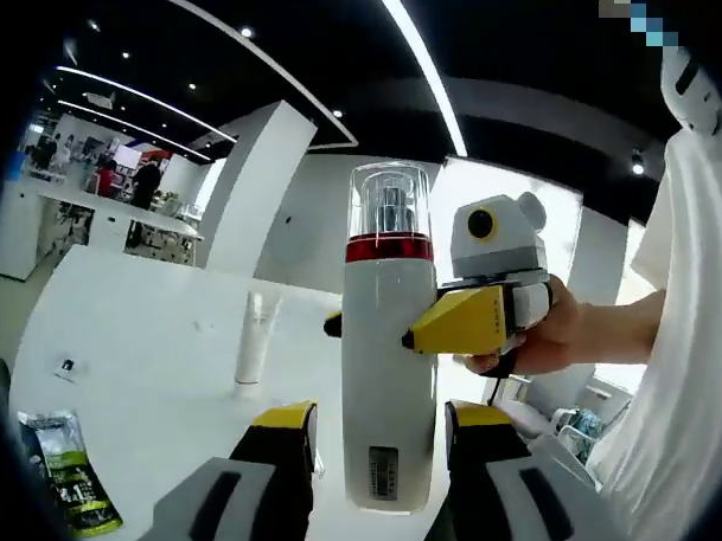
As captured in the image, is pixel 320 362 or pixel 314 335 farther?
pixel 314 335

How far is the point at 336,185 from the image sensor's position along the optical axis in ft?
10.935

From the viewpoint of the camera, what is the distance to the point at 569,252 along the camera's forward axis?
196.0 cm

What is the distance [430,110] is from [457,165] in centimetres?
74.8

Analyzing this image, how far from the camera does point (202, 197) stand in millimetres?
4738

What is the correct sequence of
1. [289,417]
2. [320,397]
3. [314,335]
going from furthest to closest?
[314,335] > [320,397] > [289,417]

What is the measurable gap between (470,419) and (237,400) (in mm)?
360

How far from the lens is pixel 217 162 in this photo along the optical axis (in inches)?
190.91

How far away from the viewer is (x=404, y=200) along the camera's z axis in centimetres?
9.7

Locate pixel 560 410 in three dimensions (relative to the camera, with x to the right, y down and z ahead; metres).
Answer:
(1.232, 0.853, 1.001)

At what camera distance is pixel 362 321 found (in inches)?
3.53

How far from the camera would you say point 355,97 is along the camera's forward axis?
2422mm

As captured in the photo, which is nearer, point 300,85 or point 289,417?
point 289,417

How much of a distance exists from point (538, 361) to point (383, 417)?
17.6cm

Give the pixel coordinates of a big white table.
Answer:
[141,333]

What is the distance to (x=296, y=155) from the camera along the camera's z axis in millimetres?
2754

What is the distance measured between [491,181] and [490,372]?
287.1 centimetres

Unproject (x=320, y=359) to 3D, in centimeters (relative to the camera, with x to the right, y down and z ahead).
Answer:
(-10.4, 22.2, 59.9)
